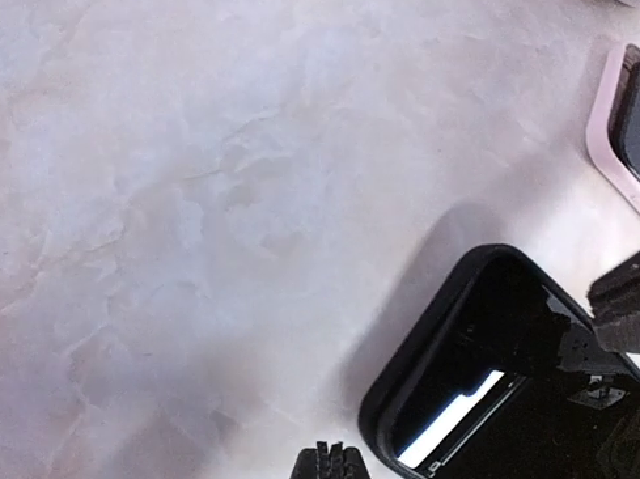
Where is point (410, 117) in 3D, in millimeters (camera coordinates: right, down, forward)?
(30, -41, 150)

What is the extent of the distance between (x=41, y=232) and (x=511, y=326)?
142mm

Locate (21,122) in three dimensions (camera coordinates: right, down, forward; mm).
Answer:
(-92, -36, 119)

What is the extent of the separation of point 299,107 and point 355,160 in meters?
0.024

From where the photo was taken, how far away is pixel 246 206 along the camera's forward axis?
0.132m

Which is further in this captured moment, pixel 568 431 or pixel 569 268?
pixel 569 268

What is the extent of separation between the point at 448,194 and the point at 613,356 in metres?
0.086

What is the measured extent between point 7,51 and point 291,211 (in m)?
0.111

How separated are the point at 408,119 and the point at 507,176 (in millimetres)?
41

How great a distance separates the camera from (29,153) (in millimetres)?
119

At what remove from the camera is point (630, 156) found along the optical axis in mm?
158

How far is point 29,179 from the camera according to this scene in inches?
4.64

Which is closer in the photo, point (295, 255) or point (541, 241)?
point (295, 255)

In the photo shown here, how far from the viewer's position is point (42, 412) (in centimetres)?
10.9

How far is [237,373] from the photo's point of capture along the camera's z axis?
124mm

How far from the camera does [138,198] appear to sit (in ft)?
0.410

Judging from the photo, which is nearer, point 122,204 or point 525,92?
point 122,204

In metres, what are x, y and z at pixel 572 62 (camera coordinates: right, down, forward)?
(0.113, -0.080, 0.176)

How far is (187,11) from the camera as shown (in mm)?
138

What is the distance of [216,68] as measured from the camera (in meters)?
0.137
